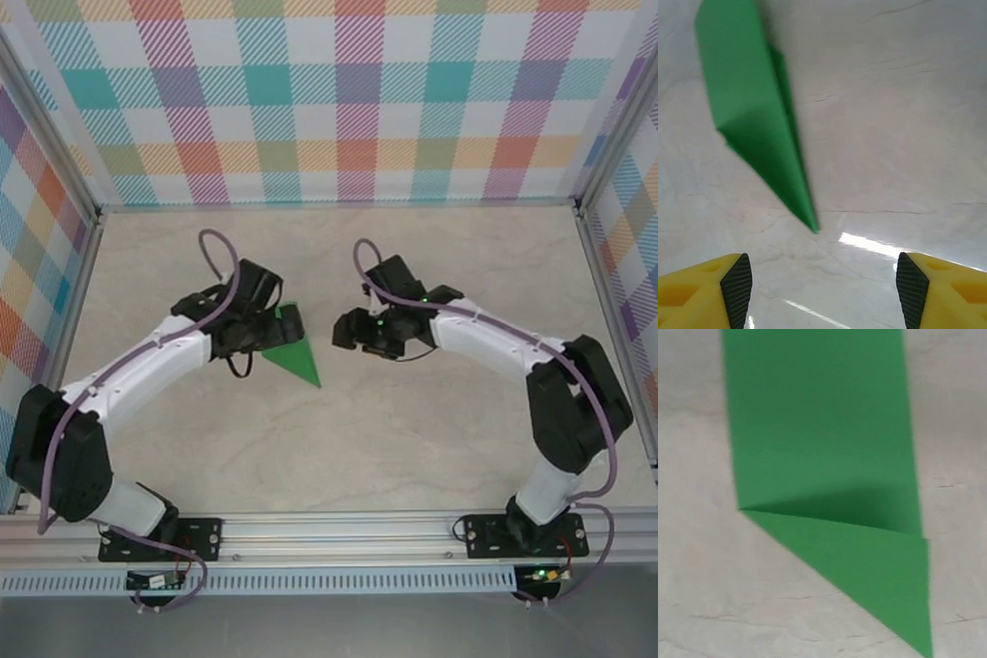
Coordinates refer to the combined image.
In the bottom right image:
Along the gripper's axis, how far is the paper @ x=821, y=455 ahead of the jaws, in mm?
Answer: approximately 136 millimeters
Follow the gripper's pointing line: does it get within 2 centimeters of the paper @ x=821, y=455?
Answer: yes
